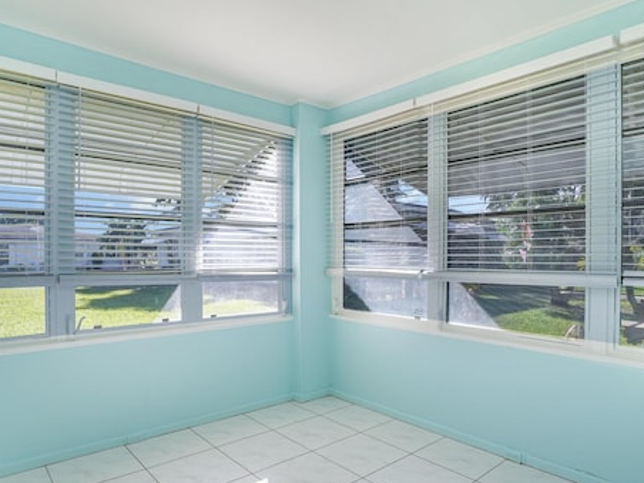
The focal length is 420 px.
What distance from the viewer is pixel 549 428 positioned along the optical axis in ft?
8.17

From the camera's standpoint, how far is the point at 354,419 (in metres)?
3.34

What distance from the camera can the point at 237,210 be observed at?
3591 millimetres

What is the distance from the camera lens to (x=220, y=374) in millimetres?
3407

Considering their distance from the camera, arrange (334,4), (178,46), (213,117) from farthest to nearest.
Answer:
(213,117)
(178,46)
(334,4)

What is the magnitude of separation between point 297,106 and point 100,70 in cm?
160

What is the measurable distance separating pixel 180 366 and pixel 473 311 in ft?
7.27

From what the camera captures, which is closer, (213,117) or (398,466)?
(398,466)

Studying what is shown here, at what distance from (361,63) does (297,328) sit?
89.1 inches

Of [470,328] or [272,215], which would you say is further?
[272,215]

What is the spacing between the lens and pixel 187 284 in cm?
332

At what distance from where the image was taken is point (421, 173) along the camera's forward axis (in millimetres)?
3294

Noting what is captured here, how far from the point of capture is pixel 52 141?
2.77 metres

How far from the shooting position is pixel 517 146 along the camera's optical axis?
8.96ft

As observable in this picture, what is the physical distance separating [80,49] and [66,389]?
2.21 metres

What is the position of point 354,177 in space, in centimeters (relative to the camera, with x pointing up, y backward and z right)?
(57, -383, 29)

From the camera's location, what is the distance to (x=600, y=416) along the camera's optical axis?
90.2 inches

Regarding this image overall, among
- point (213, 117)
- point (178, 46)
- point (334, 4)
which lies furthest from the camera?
point (213, 117)

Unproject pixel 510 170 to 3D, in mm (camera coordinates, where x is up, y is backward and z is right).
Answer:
(459, -2746, 1228)

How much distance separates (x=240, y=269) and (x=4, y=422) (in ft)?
5.89

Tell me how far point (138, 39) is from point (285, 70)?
3.31 ft

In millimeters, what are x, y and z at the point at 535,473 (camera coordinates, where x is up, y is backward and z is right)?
(-1400, -2463, 1285)

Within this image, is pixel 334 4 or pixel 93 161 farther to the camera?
pixel 93 161
